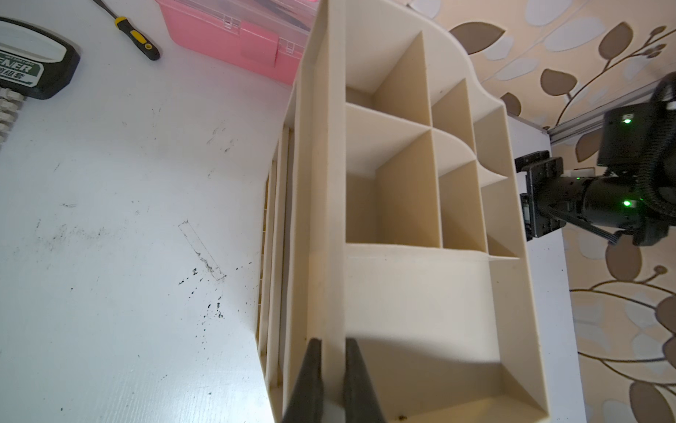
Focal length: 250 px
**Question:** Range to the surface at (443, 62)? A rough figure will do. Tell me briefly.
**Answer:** Roughly 17 cm from the viewpoint.

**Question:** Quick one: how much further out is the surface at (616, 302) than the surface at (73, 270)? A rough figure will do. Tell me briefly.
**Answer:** The surface at (616, 302) is 31 cm farther back.

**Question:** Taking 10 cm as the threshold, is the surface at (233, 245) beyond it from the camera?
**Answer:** Yep

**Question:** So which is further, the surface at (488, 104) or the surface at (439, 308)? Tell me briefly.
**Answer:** The surface at (488, 104), it's more distant.

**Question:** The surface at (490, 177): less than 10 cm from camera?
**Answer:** Nope

